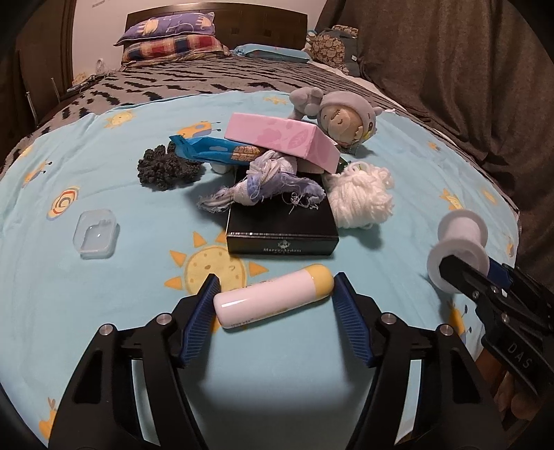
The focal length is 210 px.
[INFO] the white tube located at (274, 299) width across: 1.9 cm
[INFO] deeper of the black box located at (282, 225) and the white tube located at (274, 299): the black box
